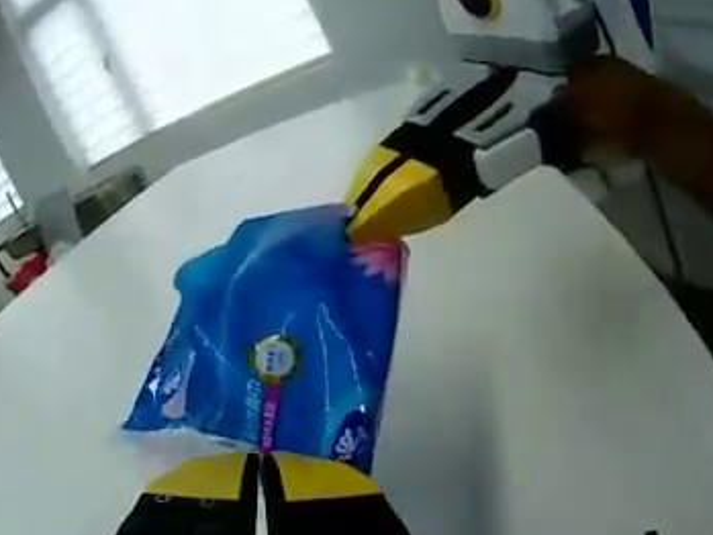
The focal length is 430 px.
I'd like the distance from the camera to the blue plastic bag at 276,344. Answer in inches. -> Roughly 6.0 inches.
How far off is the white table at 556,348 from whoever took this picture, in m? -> Roughly 0.248 meters.
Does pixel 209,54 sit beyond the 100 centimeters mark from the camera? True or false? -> True.
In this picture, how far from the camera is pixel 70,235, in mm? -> Roughly 1851 millimeters.
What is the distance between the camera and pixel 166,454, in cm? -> Roughly 26.9 centimeters.
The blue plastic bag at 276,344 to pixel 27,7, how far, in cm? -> Roughly 300.7 centimeters.
